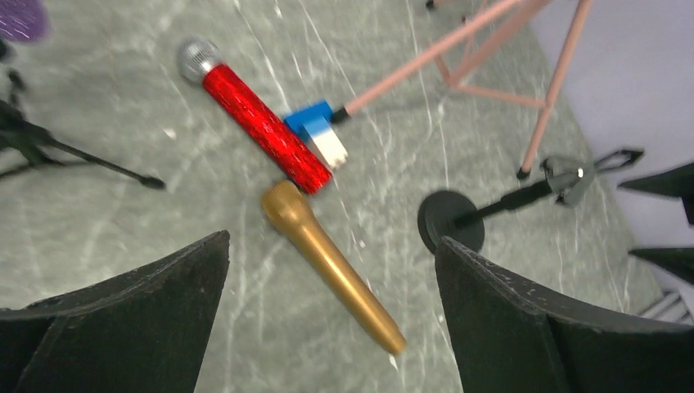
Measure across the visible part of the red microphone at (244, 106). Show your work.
Real size ≈ 22.4 cm
Opposite edges: (182, 44), (323, 185)
Apparent size = √((323 − 182)² + (185 − 44)²) = 199 px
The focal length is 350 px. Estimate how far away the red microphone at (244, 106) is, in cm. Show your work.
Distance from the camera = focal length × real size / apparent size = 350 × 22.4 / 199 = 39.4 cm
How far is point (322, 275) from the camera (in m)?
0.392
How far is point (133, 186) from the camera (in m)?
0.363
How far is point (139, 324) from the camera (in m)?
0.084
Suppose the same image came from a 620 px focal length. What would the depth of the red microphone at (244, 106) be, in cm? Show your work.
Distance from the camera = focal length × real size / apparent size = 620 × 22.4 / 199 = 69.8 cm
